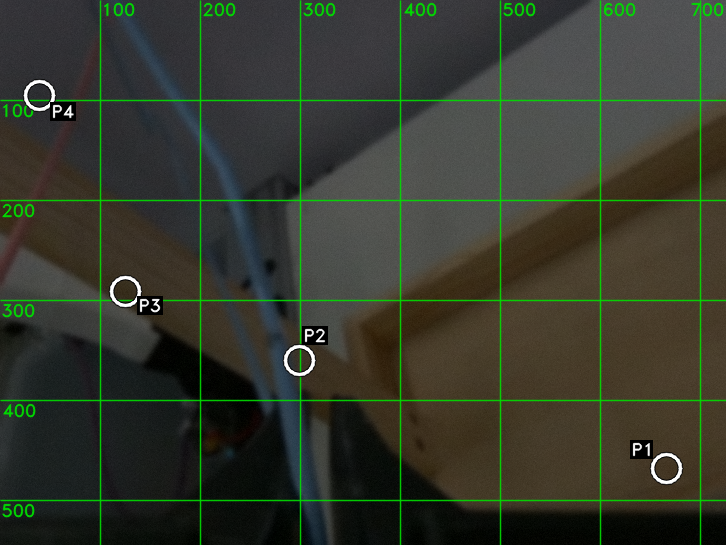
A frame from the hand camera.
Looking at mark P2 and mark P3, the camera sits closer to mark P3.
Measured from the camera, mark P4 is 692 millimeters away.
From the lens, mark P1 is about 402 millimeters away.
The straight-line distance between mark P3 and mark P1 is 327 millimeters.
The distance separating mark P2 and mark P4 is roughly 488 millimeters.
